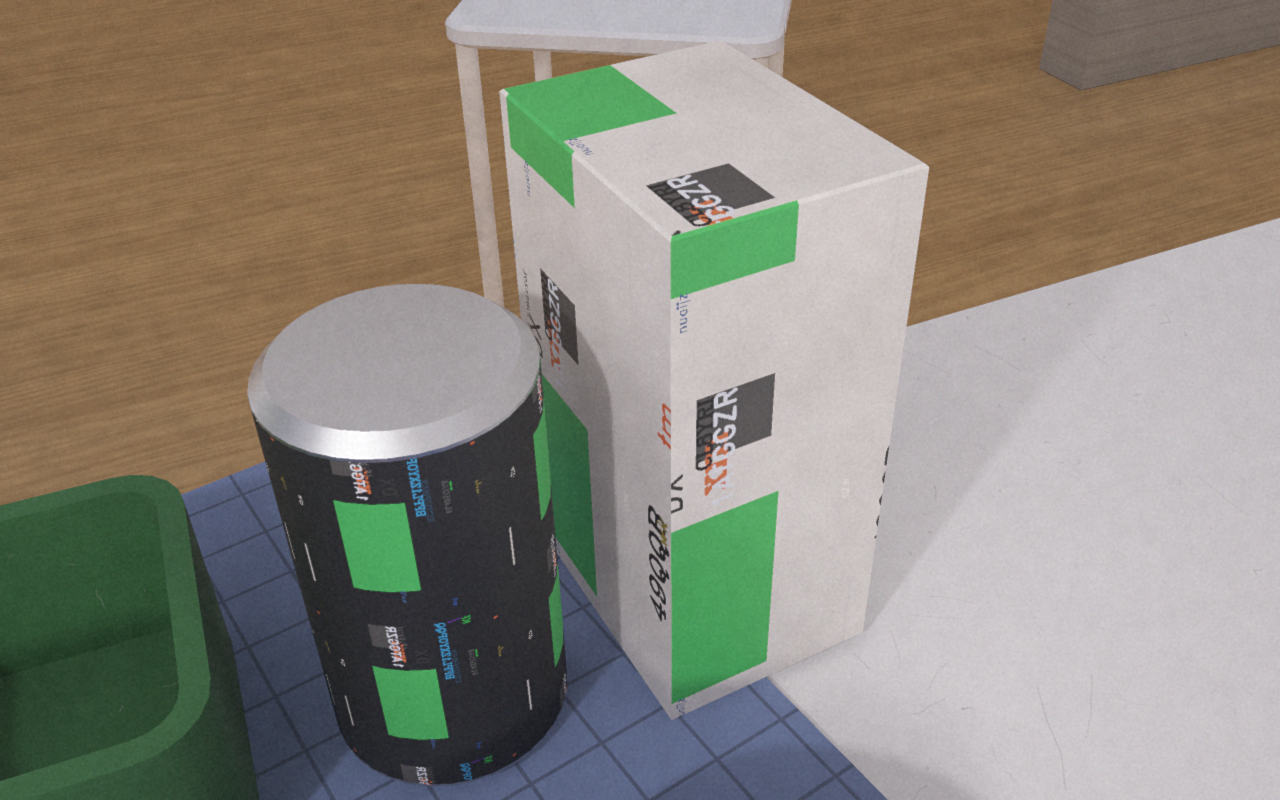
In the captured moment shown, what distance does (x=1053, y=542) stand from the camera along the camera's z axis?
0.392 metres

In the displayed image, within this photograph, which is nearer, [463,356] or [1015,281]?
[463,356]

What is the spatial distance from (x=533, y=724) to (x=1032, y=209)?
6.293ft

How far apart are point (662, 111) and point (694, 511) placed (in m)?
0.098

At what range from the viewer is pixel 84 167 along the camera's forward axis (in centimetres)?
224.8

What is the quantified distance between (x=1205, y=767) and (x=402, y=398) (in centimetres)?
23.8

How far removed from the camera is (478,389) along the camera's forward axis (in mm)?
257

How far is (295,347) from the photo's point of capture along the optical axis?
27.1cm

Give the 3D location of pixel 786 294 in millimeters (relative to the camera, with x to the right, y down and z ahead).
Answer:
(33, -24, 265)

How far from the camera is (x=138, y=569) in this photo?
1.133 ft

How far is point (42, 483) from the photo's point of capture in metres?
1.525

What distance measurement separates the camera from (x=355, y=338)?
0.899ft

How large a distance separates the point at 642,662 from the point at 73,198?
83.62 inches

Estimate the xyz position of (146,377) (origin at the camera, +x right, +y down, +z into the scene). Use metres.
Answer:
(-0.710, -0.032, 1.706)

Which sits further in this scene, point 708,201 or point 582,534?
point 582,534

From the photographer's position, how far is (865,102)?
95.27 inches

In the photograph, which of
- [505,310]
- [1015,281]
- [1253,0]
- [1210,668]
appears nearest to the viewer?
[505,310]
